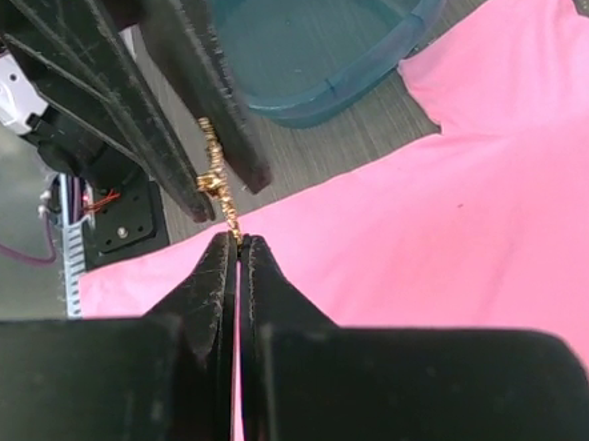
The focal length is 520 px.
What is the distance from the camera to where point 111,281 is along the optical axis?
53.7 centimetres

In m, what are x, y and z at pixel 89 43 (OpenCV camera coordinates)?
(-0.049, -0.042, 0.118)

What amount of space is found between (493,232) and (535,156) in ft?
0.26

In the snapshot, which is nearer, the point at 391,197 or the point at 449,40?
the point at 391,197

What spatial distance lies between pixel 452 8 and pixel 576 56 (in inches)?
5.33

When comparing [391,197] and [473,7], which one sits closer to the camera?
[391,197]

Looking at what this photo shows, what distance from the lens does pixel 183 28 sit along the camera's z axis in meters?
0.13

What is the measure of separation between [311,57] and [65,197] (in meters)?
0.34

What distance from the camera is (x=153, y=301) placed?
1.700 feet

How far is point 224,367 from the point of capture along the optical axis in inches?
2.71

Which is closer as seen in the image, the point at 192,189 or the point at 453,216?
the point at 192,189

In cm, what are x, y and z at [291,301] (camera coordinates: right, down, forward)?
(-0.1, 1.4, 9.4)

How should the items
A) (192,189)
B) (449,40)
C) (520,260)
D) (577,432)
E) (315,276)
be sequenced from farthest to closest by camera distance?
1. (449,40)
2. (315,276)
3. (520,260)
4. (192,189)
5. (577,432)

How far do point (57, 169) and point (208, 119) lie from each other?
1.417ft

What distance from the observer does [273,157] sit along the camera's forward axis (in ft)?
1.80

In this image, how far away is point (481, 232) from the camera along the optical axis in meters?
0.46

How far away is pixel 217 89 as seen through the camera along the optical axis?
0.13 meters

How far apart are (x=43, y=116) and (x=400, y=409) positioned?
1.640ft

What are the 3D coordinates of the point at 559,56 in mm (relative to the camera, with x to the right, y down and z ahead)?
(248, -155, 499)

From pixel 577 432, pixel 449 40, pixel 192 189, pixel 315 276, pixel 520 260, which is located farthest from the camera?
pixel 449 40

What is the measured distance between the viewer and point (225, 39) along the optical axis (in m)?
0.64

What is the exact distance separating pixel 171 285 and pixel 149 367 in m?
0.50

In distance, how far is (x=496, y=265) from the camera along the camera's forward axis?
0.45 meters
